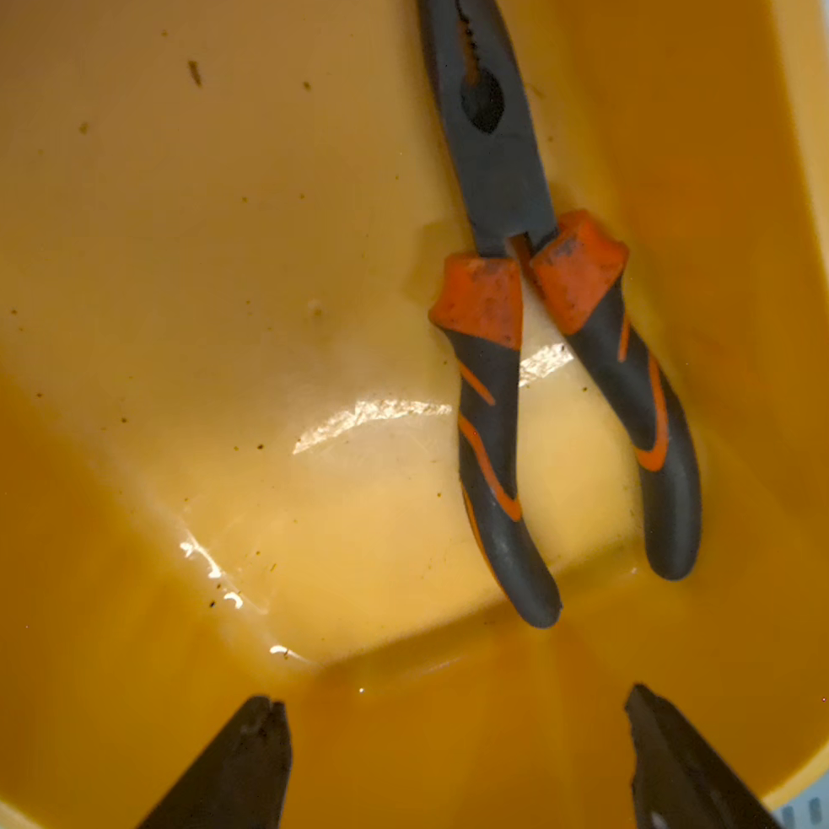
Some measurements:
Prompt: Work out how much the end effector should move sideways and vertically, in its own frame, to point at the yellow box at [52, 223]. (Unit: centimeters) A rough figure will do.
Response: left by 9 cm, then up by 7 cm

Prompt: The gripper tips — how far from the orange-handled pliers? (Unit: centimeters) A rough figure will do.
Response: 9 cm

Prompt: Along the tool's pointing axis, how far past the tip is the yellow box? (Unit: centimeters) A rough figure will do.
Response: 6 cm

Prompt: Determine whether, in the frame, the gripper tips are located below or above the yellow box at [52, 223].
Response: below

